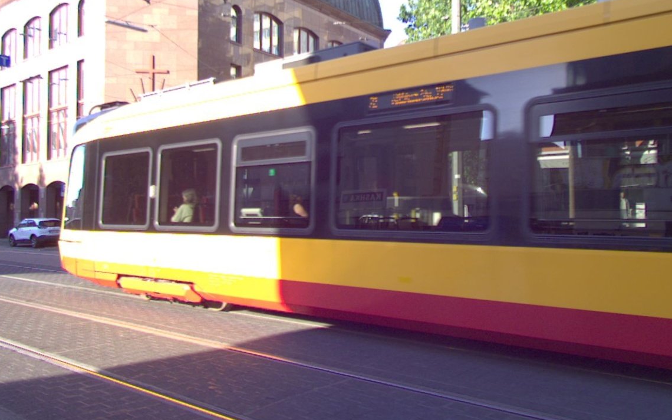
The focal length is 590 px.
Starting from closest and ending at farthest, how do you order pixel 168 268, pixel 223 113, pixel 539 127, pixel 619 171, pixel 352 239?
pixel 619 171
pixel 352 239
pixel 539 127
pixel 223 113
pixel 168 268

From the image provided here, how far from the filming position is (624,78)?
190 inches

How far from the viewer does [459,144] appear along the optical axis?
8275mm

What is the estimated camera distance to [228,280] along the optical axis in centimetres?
790

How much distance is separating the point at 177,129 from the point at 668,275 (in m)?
6.75

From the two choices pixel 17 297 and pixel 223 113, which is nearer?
pixel 223 113

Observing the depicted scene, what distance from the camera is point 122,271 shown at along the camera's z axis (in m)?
9.67

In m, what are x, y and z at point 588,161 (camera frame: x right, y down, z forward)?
(2.13, -0.40, 4.94)

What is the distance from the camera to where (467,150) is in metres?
8.24

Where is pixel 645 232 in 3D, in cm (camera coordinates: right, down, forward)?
(248, 17, 469)

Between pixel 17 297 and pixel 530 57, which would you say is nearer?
pixel 530 57

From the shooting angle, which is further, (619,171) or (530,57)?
(530,57)

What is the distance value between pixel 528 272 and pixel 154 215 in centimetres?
697

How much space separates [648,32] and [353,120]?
3049 mm

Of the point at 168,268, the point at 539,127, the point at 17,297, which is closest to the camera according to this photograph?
the point at 539,127

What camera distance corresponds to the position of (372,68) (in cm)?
651

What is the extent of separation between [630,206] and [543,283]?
96cm

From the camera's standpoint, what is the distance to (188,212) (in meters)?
8.60

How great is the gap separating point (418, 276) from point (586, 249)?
169 centimetres

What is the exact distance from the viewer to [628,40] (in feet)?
15.8

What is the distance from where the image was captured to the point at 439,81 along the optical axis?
597 cm

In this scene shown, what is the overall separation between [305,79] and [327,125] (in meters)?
0.72

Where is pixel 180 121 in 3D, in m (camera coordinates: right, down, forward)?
(-2.31, -1.29, 8.75)
